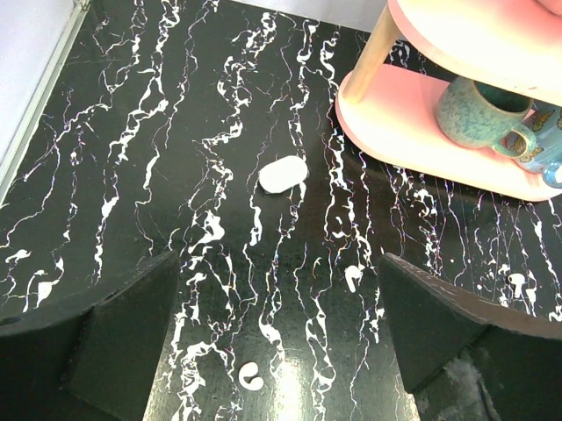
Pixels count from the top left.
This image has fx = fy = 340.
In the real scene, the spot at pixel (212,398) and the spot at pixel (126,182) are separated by 27 centimetres, point to point.
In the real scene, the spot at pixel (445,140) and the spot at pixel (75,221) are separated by 51 centimetres, point to point.
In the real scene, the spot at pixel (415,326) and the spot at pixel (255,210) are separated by 34 centimetres, point to point.
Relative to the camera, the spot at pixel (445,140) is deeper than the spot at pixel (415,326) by 40 centimetres.
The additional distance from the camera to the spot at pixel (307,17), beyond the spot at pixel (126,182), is 18 centimetres.
